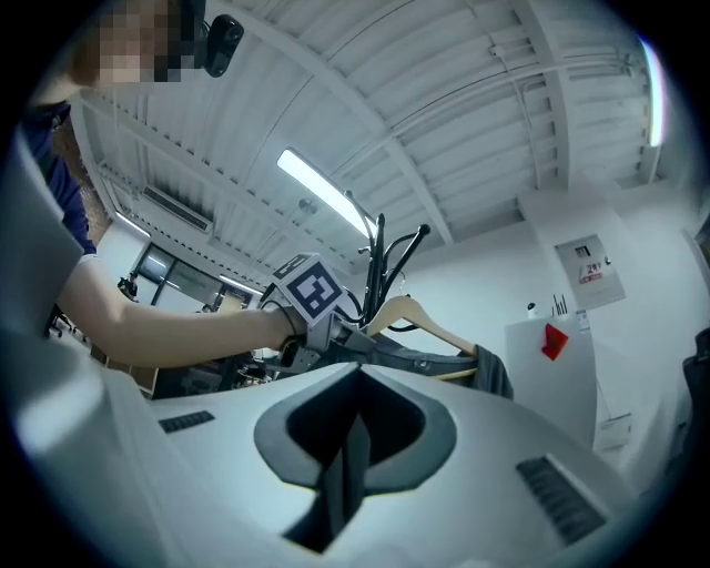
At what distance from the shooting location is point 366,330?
0.286 meters

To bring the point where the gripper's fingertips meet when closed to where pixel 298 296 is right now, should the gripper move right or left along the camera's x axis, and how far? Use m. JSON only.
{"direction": "left", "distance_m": 0.059}

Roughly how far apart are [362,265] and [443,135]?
2096 mm

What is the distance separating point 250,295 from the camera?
444.8 centimetres

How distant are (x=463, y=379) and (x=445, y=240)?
1886 mm

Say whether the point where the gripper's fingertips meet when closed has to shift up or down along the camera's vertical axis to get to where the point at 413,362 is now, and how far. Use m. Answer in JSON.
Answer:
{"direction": "down", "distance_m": 0.088}

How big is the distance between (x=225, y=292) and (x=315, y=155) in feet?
14.642

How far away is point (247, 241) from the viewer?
2.694 metres

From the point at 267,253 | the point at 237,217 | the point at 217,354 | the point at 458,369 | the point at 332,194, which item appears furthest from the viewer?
the point at 267,253

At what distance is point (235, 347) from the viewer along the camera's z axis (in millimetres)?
166

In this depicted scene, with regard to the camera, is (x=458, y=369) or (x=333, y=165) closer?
(x=458, y=369)

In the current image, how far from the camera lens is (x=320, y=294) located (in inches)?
7.54

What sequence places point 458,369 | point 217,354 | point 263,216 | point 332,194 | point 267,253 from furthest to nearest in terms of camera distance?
point 267,253 → point 263,216 → point 332,194 → point 458,369 → point 217,354

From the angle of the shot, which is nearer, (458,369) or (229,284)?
(458,369)

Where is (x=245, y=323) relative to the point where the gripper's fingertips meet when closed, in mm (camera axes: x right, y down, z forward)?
(-128, -4, 71)

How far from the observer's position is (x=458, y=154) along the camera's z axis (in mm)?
1104

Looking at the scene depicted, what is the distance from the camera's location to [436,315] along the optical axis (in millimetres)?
1599

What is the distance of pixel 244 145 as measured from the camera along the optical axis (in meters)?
1.209

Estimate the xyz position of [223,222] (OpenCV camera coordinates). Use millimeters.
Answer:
(-2261, -1021, 2286)

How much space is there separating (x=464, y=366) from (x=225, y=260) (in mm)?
4711

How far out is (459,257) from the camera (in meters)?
1.676

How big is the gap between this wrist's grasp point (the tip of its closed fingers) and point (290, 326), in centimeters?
12.2

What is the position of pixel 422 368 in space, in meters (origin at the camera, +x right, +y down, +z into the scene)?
(0.113, 0.151, 0.266)

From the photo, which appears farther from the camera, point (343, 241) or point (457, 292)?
point (343, 241)

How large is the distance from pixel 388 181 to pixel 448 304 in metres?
1.362

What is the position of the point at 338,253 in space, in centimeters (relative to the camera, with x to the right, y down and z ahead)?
(-30.7, -47.6, 265.8)

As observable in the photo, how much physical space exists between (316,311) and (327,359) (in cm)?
9.1
